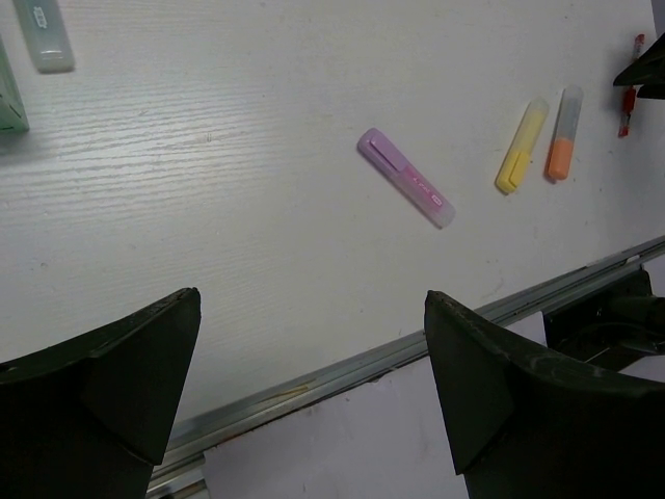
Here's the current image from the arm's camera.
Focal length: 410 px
(1) Suppose a robot labels objects in order along a horizontal pass, and the yellow highlighter @ x=515, y=163 gets a later label than the purple highlighter @ x=375, y=146. Did it start at the left or right?
(A) left
(B) right
Solution: A
(2) Which way does the purple highlighter @ x=375, y=146 slide in the picture if it's pulled toward the yellow highlighter @ x=515, y=163, right or left?
(A) left
(B) right
Solution: B
